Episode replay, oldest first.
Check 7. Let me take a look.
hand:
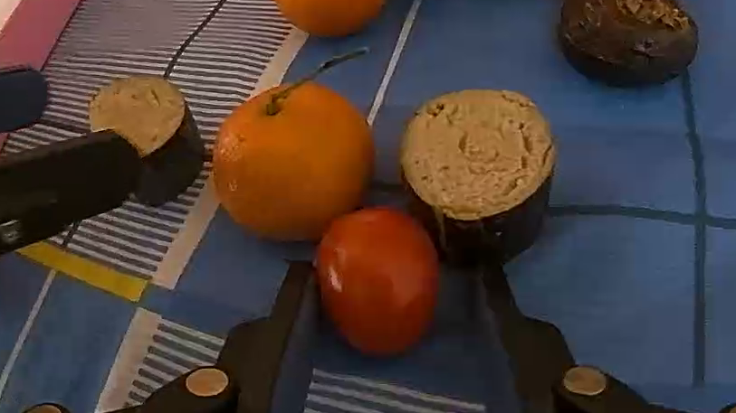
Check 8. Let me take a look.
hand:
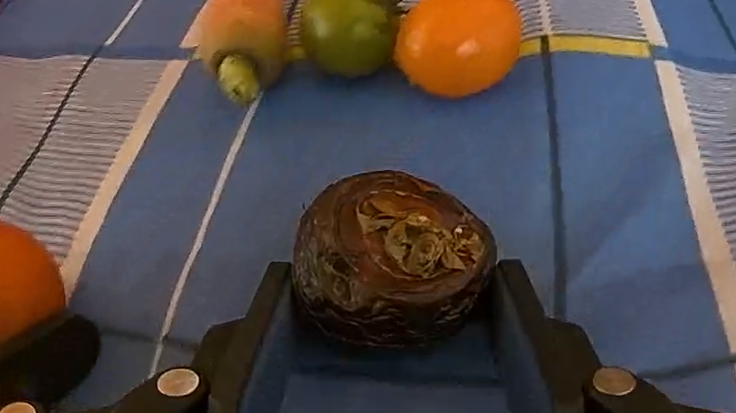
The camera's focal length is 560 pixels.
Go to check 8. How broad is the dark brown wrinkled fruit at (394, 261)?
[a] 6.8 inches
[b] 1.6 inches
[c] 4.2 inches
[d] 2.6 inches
b
